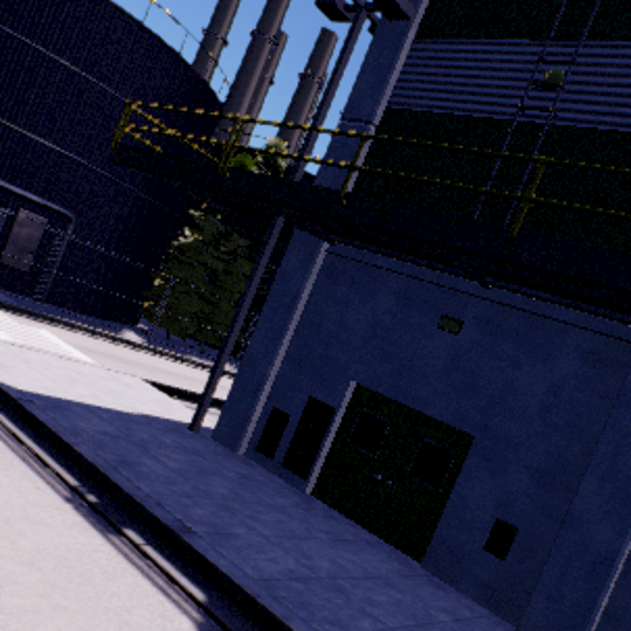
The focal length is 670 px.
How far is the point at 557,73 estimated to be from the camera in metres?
11.9

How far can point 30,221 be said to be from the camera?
29052mm

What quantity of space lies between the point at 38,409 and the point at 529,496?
822 centimetres

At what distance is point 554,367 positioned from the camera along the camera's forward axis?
33.6 ft

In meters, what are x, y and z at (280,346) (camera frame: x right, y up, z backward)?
(-0.67, -0.75, -14.27)

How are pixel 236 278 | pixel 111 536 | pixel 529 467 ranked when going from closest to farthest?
pixel 111 536 → pixel 529 467 → pixel 236 278

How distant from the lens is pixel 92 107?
1178 inches

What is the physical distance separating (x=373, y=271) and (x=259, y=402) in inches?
145

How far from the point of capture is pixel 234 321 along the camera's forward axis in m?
14.8

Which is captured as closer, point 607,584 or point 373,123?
point 607,584

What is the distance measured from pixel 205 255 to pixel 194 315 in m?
3.19

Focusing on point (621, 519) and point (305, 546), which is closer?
point (621, 519)

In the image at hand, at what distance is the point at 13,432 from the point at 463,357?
23.9ft

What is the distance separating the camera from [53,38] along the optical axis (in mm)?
28731

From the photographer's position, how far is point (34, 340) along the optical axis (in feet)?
66.8

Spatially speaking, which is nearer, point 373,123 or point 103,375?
point 373,123

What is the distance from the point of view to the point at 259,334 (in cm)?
1476

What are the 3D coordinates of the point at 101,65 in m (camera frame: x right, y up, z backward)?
(-8.34, 9.72, -29.79)

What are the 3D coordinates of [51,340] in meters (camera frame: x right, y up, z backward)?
(-7.90, -0.96, -21.56)

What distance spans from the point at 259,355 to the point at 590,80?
27.0 feet

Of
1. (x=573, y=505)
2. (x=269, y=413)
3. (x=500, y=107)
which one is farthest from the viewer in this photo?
(x=269, y=413)

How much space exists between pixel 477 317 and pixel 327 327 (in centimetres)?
344

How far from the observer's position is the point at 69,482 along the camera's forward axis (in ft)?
30.7
